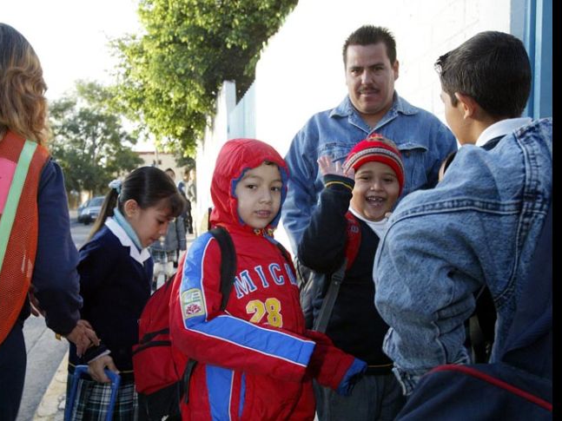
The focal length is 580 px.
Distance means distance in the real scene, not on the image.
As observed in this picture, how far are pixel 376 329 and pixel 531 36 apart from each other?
1.30m

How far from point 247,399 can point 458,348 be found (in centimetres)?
91

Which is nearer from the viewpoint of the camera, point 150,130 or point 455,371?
point 455,371

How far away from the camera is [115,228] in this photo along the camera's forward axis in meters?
2.83

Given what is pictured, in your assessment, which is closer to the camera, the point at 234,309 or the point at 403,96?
the point at 234,309

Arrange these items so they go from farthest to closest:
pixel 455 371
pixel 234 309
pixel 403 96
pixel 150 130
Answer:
pixel 150 130
pixel 403 96
pixel 234 309
pixel 455 371

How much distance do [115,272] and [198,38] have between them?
13836 millimetres

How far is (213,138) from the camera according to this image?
1710 cm

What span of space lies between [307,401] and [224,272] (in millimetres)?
585

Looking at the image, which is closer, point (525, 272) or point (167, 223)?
point (525, 272)

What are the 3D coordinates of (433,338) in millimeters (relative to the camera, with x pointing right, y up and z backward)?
(337, -283, -1283)

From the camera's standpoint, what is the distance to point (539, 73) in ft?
7.30

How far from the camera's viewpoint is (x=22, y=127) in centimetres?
185

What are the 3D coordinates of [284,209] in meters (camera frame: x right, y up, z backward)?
(0.02, 0.00, -2.82)

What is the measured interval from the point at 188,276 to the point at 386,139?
1.07 metres

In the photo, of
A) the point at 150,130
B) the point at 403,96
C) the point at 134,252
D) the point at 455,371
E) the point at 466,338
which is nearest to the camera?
the point at 455,371

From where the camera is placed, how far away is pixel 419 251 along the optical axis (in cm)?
124

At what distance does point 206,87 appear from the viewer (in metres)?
16.5

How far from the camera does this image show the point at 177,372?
2291mm

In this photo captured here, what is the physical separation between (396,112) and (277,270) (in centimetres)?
107

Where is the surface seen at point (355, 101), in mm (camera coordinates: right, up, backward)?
(362, 530, -2815)

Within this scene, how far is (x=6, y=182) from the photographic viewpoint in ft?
5.71

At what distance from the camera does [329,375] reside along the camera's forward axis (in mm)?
2044
